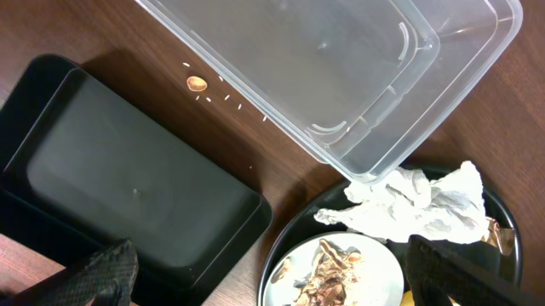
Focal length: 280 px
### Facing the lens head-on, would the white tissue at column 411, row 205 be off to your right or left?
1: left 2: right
1

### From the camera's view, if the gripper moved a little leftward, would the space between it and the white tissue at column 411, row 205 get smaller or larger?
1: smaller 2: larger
2

